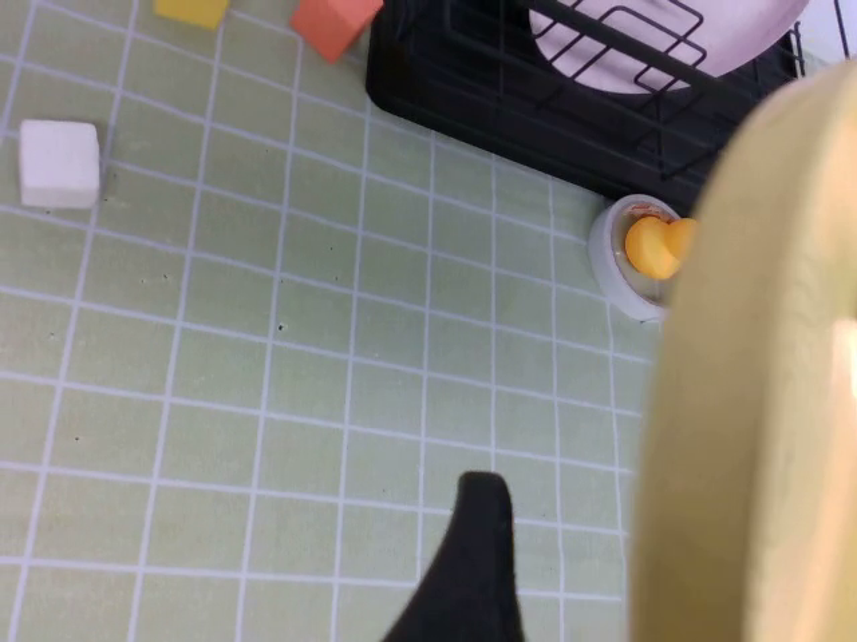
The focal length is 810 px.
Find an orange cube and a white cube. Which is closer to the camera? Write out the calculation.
Orange cube: pixel (335, 20), depth ≈ 51.3 cm
White cube: pixel (60, 163), depth ≈ 39.6 cm
Depths: 39.6 < 51.3
Closer: white cube
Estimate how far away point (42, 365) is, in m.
0.39
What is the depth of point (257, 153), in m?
0.49
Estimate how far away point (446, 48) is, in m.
0.55
